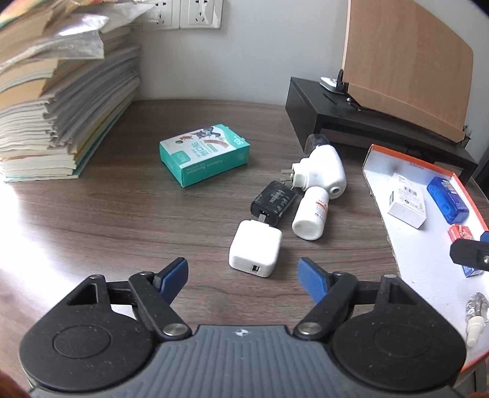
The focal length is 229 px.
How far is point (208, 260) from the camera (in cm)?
21.1
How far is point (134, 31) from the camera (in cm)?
33.5
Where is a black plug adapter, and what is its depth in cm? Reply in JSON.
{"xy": [274, 202], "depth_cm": 24.1}
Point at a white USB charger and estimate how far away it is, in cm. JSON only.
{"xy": [255, 252], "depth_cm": 19.0}
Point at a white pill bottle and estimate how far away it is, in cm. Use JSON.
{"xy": [312, 214], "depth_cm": 22.0}
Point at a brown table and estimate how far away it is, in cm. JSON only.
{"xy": [122, 220], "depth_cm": 22.9}
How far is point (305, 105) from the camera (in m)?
0.339
